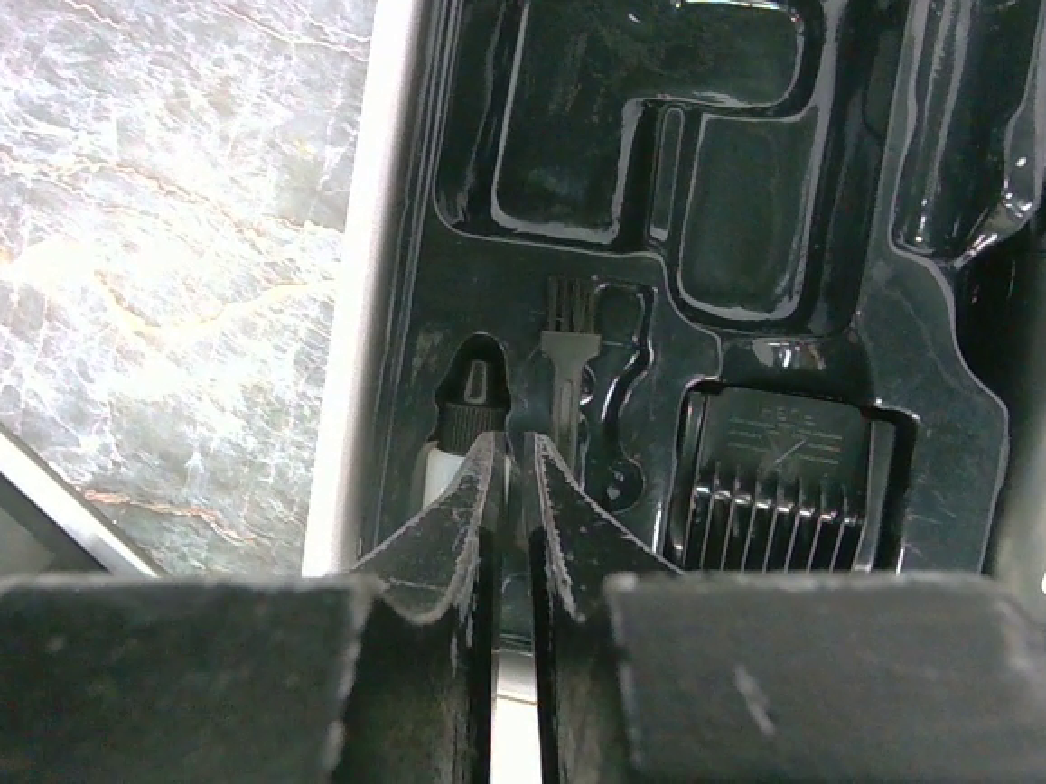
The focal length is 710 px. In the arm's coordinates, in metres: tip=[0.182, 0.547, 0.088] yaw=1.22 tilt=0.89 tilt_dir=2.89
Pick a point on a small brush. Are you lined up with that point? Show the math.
Small brush: at (569, 340)
Where the gripper would land if lowered vertically: (525, 442)
Gap right in the picture ≈ 0.011 m
Gap up in the picture ≈ 0.023 m
Picture right, in the arm's axes = (cos(yaw), sin(yaw)) = (cos(1.22), sin(1.22)) = (0.344, 0.939)
Picture up, in the arm's axes = (-sin(yaw), cos(yaw)) = (-0.939, 0.344)
Move = gap right × picture right + gap up × picture up = 0.011 × (0.344, 0.939) + 0.023 × (-0.939, 0.344) = (-0.018, 0.018) m
Target = tip + move = (0.182, 0.547) + (-0.018, 0.018) = (0.164, 0.565) m
Length of the move = √((-0.018)² + 0.018²) = 0.025 m
Lined up (within 0.02 m)? 0.025 ≥ 0.02, so no
